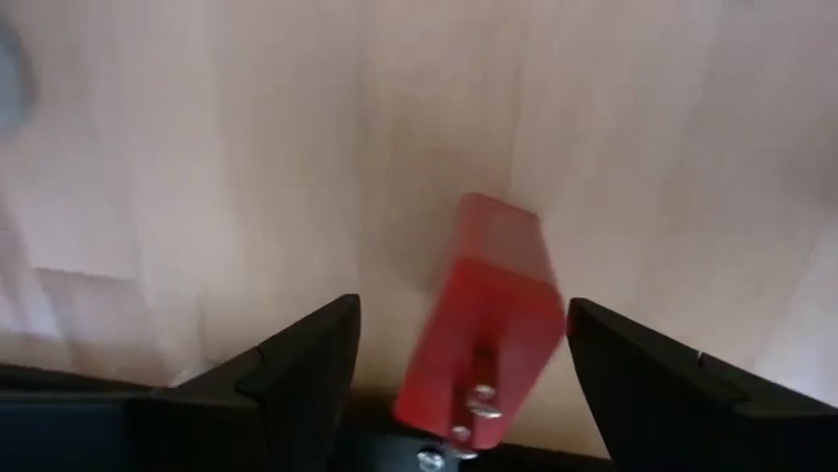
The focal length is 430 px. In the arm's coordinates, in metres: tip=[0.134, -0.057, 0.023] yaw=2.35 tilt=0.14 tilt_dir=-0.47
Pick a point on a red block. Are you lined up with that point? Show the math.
Red block: pixel (483, 321)
Spot straight below the gripper: (462, 314)
Offset right in the image ~ 0.005 m
Offset up in the image ~ 0.008 m
Image right, in the arm's axes = (cos(yaw), sin(yaw)) = (cos(2.35), sin(2.35)) = (-0.703, 0.711)
Image up, in the arm's axes = (-sin(yaw), cos(yaw)) = (-0.711, -0.703)
Move = offset right * image right + offset up * image up = 0.005 * (-0.703, 0.711) + 0.008 * (-0.711, -0.703) = (-0.009, -0.002) m
Goal = tip + move = (0.134, -0.057) + (-0.009, -0.002) = (0.125, -0.059) m
Distance to move = sqrt((-0.009)**2 + (-0.002)**2) = 0.009 m
Lined up (within 0.02 m)? 0.009 < 0.02, so yes
